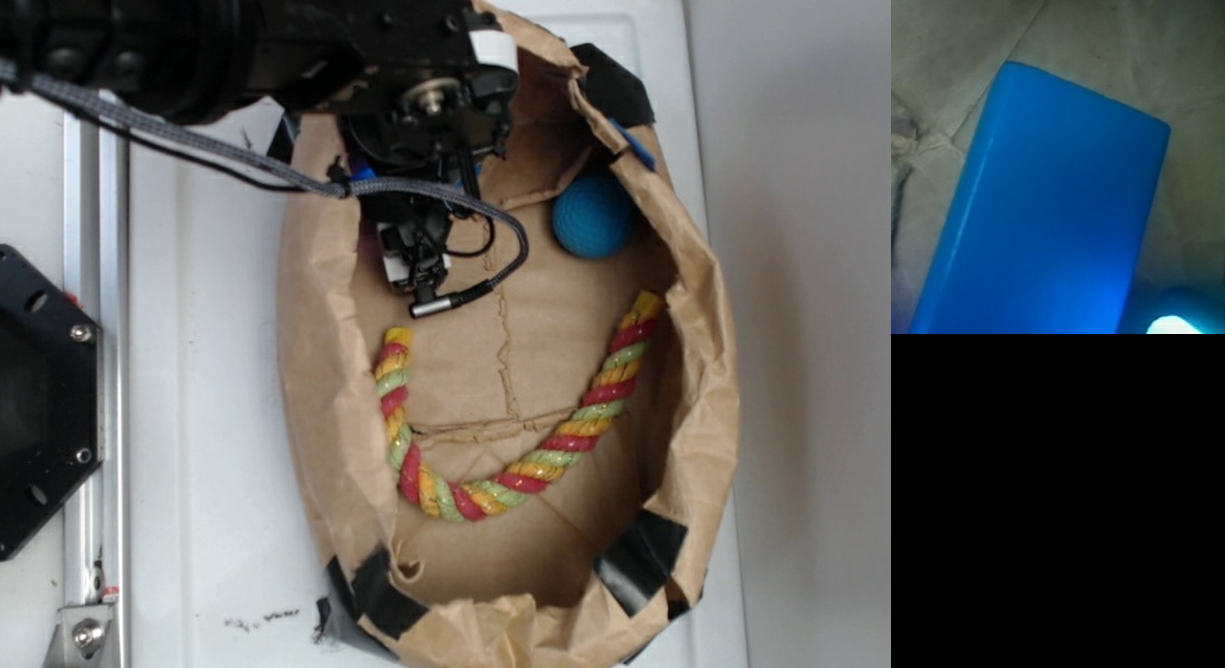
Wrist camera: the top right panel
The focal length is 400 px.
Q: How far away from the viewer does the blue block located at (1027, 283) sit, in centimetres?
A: approximately 7.2 cm
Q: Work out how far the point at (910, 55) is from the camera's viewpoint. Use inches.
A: approximately 3.3 in
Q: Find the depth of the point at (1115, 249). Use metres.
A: approximately 0.077 m
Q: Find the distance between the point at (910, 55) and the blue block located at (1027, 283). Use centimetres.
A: approximately 5.5 cm
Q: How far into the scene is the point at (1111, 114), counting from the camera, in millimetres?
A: approximately 81 mm
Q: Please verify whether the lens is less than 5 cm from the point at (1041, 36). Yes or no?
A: no
